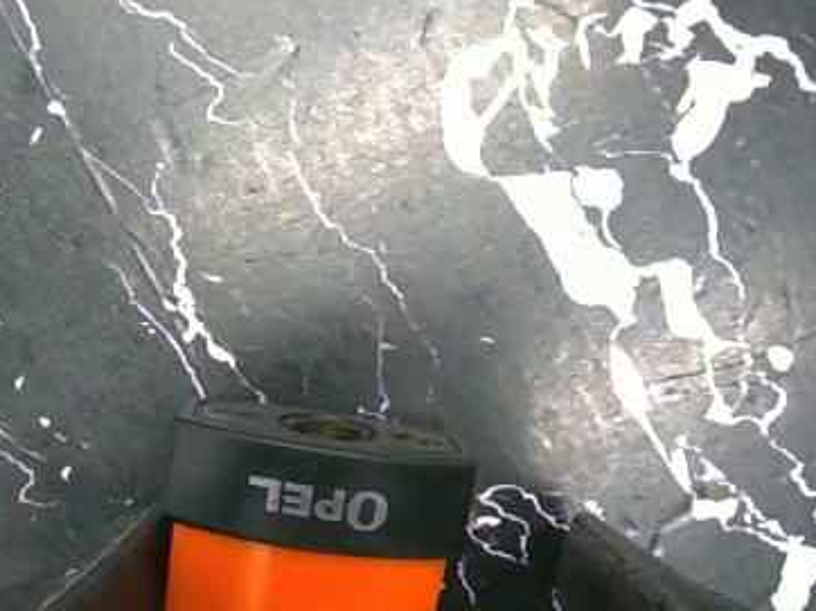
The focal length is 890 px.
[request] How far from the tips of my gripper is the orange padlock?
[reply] 25 millimetres
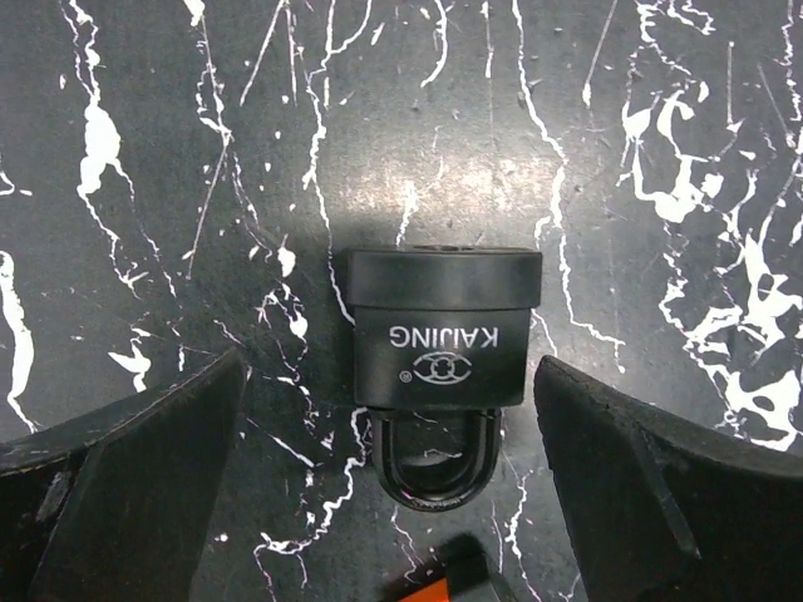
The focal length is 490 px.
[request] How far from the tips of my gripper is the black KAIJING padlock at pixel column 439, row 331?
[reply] 21 millimetres
